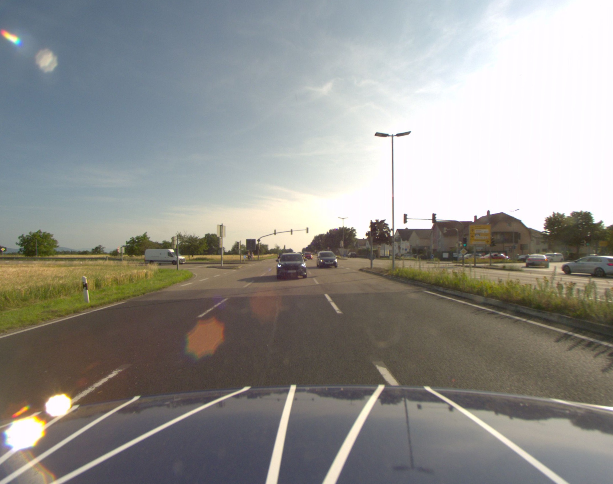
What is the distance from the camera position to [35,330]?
5.90 metres

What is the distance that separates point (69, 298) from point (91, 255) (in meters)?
70.4

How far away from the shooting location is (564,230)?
60.2 meters

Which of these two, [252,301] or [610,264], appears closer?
[252,301]

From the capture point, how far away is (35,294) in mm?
9928

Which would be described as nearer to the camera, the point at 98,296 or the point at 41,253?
the point at 98,296

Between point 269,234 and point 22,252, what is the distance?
244ft

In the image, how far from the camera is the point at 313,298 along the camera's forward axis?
9.29 m

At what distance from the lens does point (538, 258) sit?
29.2 m

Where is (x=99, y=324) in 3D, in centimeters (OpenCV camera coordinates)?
(-544, 216, 643)

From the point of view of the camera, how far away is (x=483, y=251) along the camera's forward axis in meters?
55.6

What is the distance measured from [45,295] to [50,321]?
5.50 metres

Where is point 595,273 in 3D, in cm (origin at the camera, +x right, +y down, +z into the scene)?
(1949, 220, 1857)

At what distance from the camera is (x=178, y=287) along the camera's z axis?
46.3 ft

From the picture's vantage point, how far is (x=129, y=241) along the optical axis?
71.8 m

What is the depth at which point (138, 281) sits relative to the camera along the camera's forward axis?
641 inches

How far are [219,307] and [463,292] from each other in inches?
316

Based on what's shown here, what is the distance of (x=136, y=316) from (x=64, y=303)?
17.7ft

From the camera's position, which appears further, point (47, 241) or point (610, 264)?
point (47, 241)

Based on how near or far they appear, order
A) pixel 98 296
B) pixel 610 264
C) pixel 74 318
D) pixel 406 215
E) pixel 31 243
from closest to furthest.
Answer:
pixel 74 318
pixel 98 296
pixel 610 264
pixel 406 215
pixel 31 243

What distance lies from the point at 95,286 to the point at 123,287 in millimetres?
1334

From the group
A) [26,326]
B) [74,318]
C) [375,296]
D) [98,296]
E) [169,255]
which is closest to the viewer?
[26,326]

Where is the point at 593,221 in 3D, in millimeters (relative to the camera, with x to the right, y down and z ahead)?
(63942, -4393, 62093)
